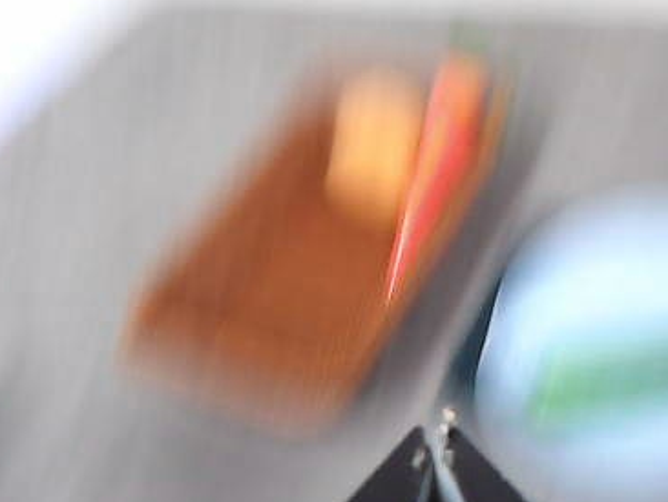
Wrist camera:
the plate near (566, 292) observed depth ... 0.559 m
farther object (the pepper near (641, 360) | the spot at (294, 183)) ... the spot at (294, 183)
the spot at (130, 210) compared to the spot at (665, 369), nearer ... the spot at (665, 369)
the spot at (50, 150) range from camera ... 0.898 m
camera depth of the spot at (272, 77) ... 0.862 m
